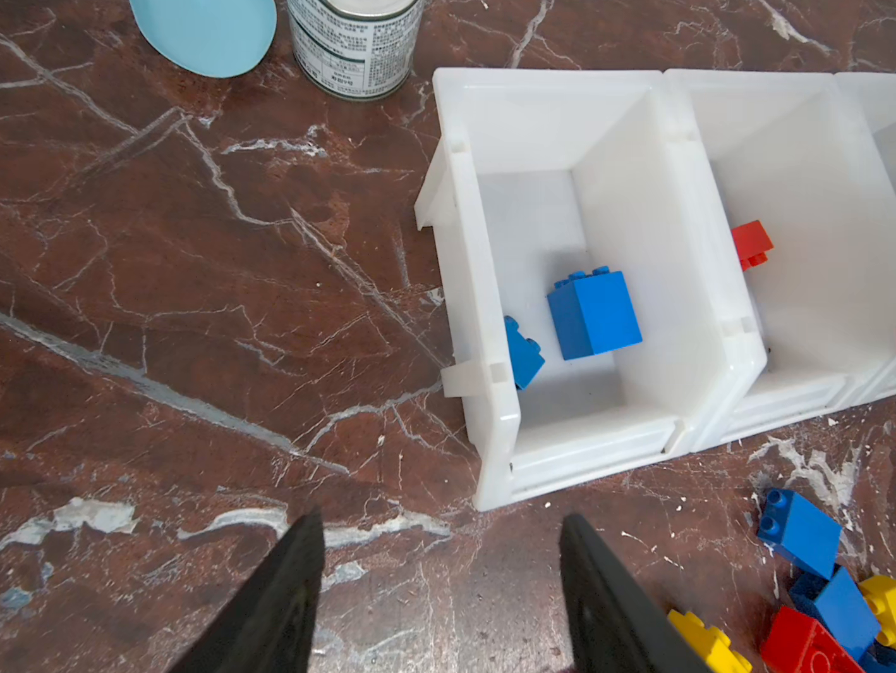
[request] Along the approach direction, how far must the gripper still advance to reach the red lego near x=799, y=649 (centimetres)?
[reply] I'd say 6.1 centimetres.
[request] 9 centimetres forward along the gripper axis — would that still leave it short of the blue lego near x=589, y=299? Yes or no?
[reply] yes
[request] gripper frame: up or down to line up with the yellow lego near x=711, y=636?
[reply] Move the gripper down.
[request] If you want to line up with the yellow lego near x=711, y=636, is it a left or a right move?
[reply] The answer is right.
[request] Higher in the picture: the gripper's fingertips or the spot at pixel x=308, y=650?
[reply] The gripper's fingertips are higher in the picture.
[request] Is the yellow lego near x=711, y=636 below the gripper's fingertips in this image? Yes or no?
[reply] Yes.
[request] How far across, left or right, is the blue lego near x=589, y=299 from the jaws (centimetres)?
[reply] Close to 8.2 centimetres to the right.
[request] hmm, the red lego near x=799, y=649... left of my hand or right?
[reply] Easy: right.
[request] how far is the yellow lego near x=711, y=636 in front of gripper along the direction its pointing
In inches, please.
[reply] I'd say 2.2 inches.
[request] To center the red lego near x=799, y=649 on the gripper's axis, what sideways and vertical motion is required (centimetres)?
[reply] Move the gripper 19.4 centimetres to the right and 17.4 centimetres down.
